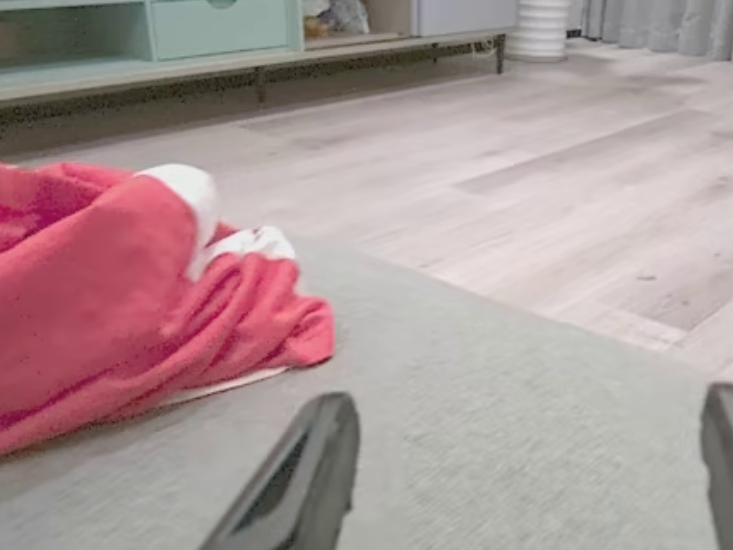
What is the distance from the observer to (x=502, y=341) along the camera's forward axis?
405mm

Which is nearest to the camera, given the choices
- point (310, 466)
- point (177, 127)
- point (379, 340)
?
point (310, 466)

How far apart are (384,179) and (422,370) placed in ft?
5.338

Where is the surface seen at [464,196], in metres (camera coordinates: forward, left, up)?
(1.858, -0.216, 0.171)

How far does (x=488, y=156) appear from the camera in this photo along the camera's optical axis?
2.143m

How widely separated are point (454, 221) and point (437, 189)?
0.208 metres

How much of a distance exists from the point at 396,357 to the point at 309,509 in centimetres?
29.3

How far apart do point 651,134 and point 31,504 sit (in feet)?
7.571

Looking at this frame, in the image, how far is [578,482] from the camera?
284 millimetres

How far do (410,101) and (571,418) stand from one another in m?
2.426

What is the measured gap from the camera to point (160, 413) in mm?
342

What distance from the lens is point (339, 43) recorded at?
8.670ft

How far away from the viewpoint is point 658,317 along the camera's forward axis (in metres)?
1.282

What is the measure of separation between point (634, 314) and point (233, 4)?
1466mm

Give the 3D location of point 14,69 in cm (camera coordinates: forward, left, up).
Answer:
(214.3, 79.3, 46.5)

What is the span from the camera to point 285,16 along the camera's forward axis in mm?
2432

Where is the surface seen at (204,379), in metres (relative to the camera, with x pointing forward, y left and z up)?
(0.355, 0.064, -0.043)

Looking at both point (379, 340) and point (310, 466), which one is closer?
point (310, 466)

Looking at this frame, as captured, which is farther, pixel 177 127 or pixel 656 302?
pixel 177 127

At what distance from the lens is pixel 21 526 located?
283mm

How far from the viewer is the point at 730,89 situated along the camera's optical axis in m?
2.997

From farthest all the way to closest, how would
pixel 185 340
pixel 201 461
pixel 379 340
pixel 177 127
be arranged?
pixel 177 127
pixel 379 340
pixel 185 340
pixel 201 461

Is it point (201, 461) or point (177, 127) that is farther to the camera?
point (177, 127)
